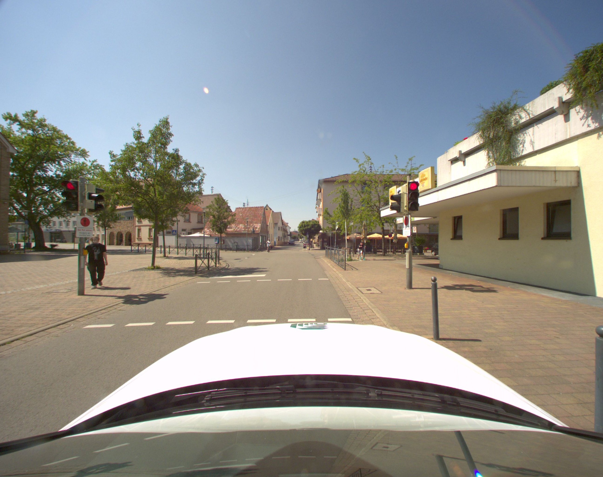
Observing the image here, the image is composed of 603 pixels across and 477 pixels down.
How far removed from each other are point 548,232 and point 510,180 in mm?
2243

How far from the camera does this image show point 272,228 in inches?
1958

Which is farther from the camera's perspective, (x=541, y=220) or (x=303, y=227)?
(x=303, y=227)

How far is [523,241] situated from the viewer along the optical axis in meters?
6.89

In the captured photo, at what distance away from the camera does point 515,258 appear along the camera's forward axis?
7143mm

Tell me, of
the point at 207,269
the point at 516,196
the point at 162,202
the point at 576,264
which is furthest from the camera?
the point at 207,269

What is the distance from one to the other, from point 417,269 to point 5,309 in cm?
1268

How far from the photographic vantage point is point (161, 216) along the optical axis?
1229cm

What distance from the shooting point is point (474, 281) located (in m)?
7.14

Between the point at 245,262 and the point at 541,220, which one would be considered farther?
the point at 245,262

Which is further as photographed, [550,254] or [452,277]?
[452,277]

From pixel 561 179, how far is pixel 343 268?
766cm

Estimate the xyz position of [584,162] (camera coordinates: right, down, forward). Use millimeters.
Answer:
(6723, -1761, 5437)

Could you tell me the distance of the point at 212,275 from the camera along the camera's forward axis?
10294mm

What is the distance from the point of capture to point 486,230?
8192mm

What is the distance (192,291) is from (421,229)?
4097 centimetres

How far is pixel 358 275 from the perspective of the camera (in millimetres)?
8807

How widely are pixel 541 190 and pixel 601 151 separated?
133 cm

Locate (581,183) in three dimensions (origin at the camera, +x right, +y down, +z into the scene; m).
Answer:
(6.70, -1.29, 5.48)

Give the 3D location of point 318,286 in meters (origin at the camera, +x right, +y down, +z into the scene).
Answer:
(0.41, 1.52, 7.10)

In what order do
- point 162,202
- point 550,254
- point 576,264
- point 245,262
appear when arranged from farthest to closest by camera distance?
point 245,262
point 162,202
point 550,254
point 576,264

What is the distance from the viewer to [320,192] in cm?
5062

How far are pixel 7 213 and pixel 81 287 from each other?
25600mm
